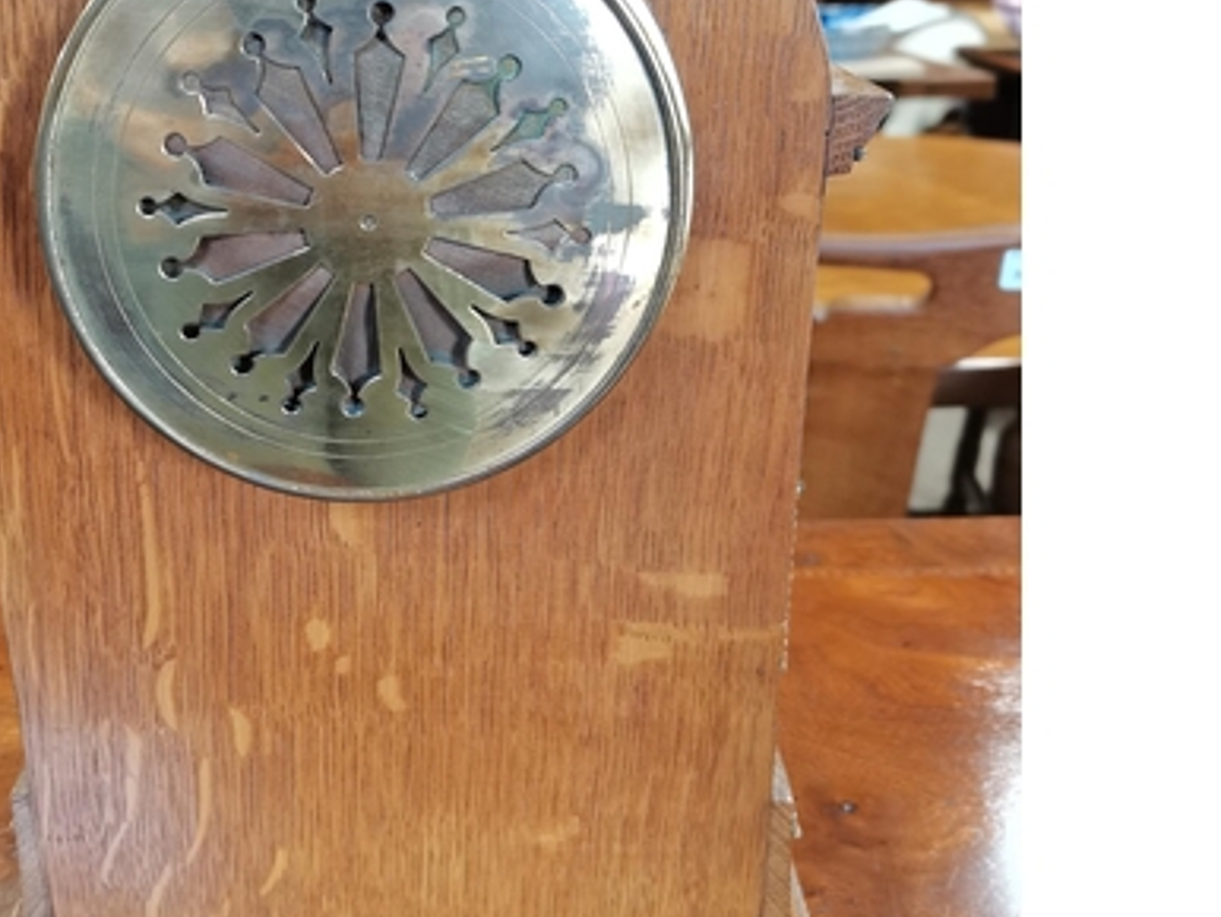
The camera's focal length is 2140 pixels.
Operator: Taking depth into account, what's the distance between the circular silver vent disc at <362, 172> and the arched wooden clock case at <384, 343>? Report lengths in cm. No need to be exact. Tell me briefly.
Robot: They're about 5 centimeters apart.
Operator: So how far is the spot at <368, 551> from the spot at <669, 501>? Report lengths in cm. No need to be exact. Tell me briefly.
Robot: Approximately 8 centimeters.
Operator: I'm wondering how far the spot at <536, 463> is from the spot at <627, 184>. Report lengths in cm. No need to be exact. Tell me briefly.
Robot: 8 centimeters or so.
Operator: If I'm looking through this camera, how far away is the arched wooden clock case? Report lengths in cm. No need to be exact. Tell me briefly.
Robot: About 57 centimeters from the camera.
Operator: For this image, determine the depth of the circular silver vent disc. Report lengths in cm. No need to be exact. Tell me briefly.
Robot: Approximately 56 centimeters.
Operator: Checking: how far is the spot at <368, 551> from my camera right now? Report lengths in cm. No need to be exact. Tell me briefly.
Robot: Estimated at 60 centimeters.
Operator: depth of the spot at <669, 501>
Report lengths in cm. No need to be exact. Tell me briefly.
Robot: Depth: 59 centimeters.
